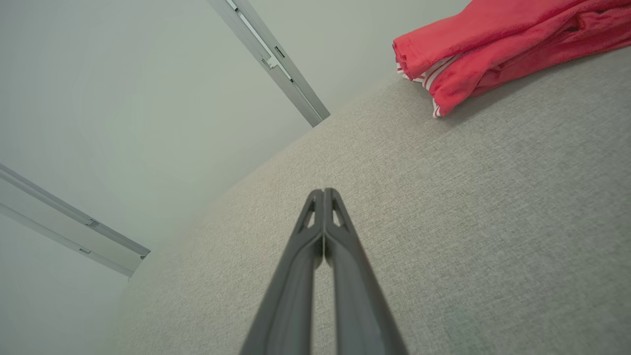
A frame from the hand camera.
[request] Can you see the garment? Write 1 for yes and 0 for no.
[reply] 1
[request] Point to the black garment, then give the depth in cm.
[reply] not in the image
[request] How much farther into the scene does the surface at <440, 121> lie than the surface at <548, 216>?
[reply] around 10.4cm
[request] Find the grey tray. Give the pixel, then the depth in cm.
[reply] not in this picture
